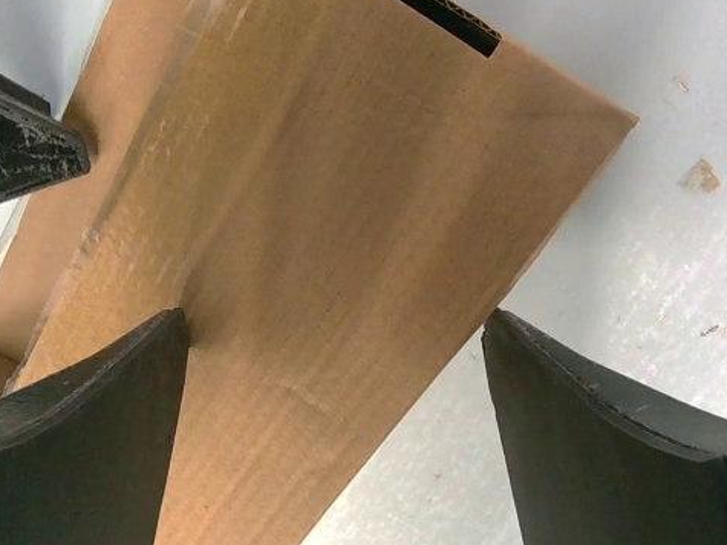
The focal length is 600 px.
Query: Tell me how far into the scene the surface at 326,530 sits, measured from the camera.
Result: 21.8 cm.
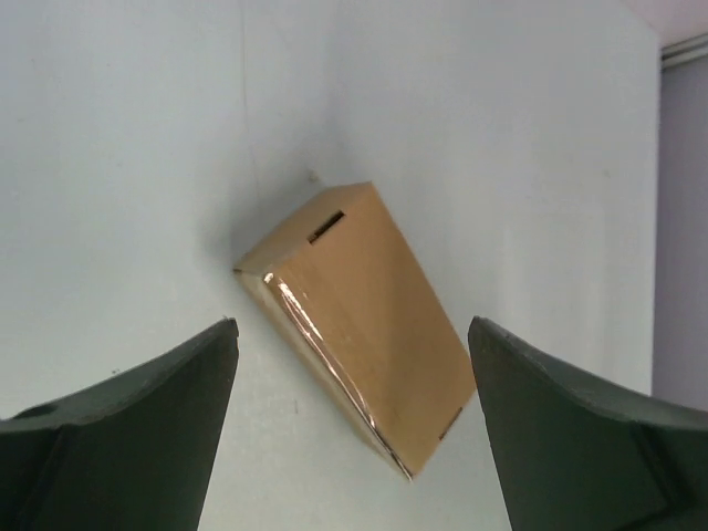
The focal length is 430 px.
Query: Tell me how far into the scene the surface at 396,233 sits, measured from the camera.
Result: 27.8 cm.
